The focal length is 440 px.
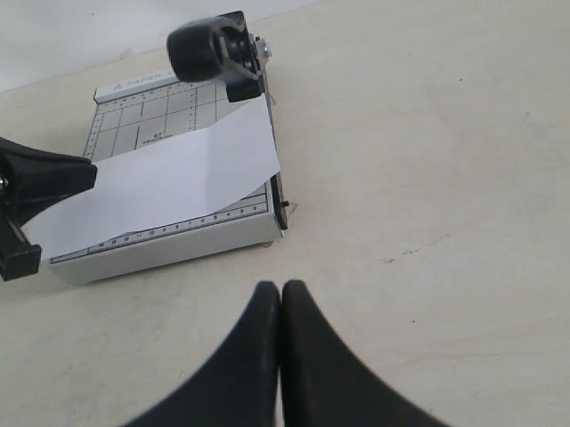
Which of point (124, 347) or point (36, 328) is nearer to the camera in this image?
point (124, 347)

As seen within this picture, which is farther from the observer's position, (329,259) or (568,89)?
(568,89)

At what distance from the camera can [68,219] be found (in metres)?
0.36

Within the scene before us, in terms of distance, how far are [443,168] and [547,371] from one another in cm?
15.8

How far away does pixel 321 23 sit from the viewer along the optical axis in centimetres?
53.6

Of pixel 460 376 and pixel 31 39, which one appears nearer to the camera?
pixel 460 376

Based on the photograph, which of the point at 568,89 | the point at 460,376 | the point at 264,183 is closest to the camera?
the point at 460,376

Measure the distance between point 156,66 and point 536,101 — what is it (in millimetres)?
430

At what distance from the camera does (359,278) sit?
305 millimetres

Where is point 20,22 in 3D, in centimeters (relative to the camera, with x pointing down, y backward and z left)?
(-21.1, -56.3, 32.8)

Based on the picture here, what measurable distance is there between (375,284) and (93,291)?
0.22 metres

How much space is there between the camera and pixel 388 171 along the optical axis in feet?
1.18

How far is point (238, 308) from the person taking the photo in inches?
12.36

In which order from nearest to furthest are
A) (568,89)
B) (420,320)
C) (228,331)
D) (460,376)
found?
(460,376)
(420,320)
(228,331)
(568,89)

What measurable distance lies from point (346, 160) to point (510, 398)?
0.682 feet

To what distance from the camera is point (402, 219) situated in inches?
12.91

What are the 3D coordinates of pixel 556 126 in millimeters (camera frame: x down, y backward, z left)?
(-49, -348, -216)

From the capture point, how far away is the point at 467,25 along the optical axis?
1.511ft

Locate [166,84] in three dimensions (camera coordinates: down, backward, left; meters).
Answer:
(-0.109, -0.458, 0.118)

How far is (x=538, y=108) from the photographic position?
0.36 metres

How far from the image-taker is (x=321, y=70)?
18.63 inches

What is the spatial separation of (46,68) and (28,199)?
1.227ft

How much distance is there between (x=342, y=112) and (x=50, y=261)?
27.9cm
